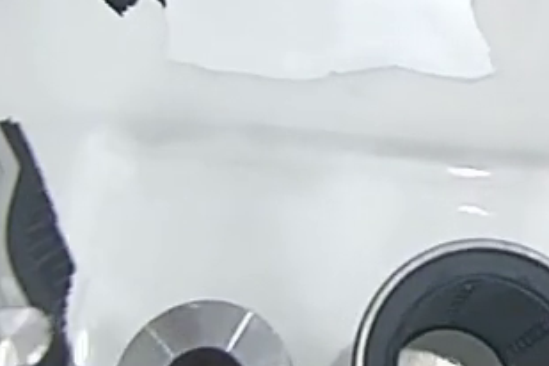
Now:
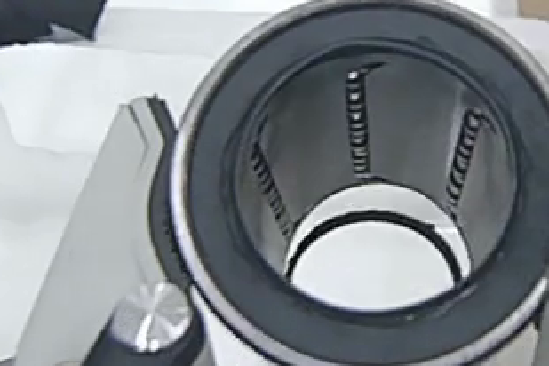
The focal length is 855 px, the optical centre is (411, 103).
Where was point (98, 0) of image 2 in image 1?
out of view
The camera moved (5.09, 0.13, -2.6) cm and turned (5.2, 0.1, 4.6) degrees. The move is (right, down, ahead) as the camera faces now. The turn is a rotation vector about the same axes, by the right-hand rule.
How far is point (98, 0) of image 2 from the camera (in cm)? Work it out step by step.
Match in image 1: out of view, so can't triangulate
Estimated depth: about 19.0 cm
